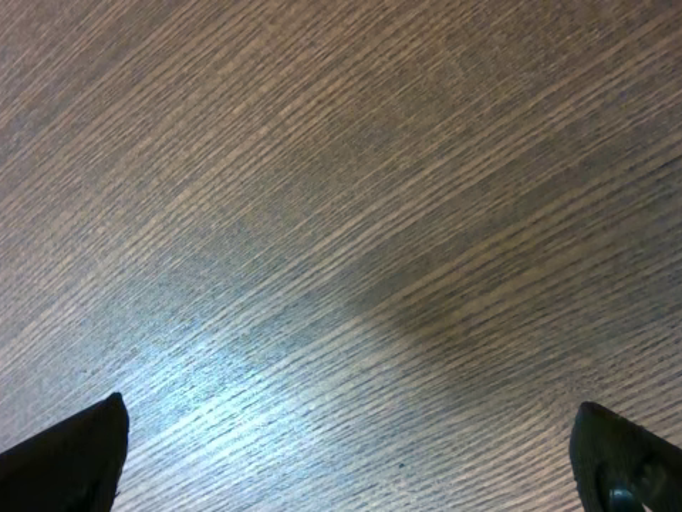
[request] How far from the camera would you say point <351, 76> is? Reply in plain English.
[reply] The camera is separated from point <351, 76> by 149 millimetres.
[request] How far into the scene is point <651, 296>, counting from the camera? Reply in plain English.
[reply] Point <651, 296> is at a depth of 122 millimetres.
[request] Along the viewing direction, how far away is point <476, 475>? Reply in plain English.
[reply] In camera coordinates, point <476, 475> has a depth of 137 millimetres.
